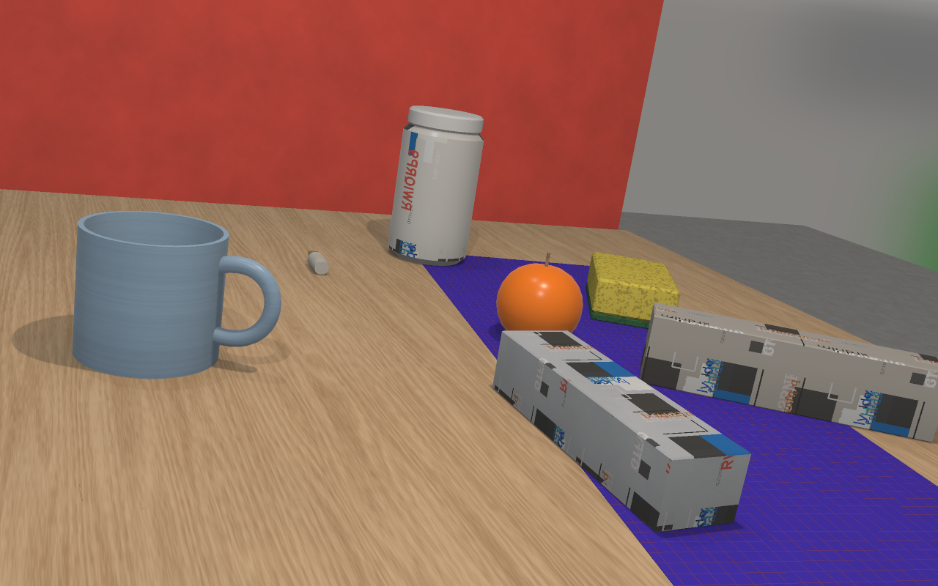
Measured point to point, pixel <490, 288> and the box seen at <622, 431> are 0.368 meters apart.
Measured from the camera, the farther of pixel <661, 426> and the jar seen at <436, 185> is the jar seen at <436, 185>.
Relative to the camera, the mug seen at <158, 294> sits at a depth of 0.514 meters.
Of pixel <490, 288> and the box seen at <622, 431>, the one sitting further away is pixel <490, 288>.
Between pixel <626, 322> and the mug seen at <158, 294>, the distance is 0.397 meters.
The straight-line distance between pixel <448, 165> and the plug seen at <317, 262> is 0.151 meters.
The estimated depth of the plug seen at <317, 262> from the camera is 0.778 meters.
